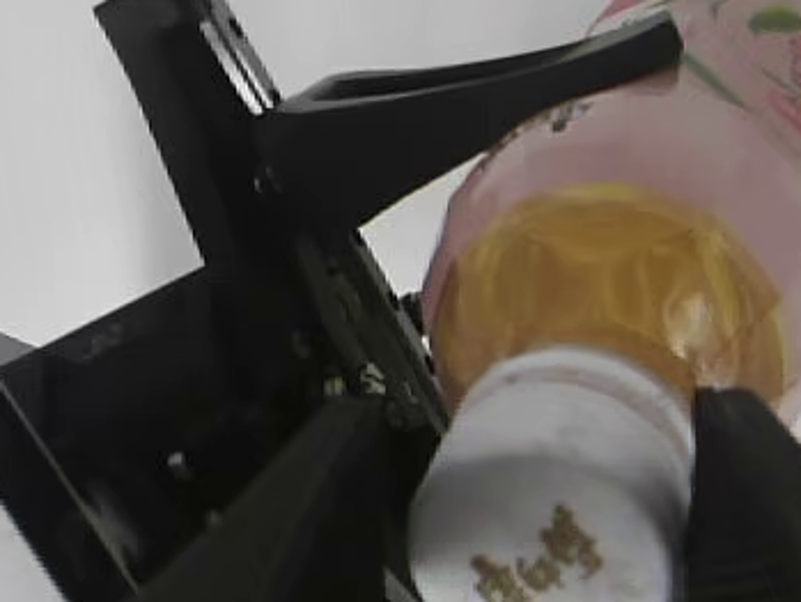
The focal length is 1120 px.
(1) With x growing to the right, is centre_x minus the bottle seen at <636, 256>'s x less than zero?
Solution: yes
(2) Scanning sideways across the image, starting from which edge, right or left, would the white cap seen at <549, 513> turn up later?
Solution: left
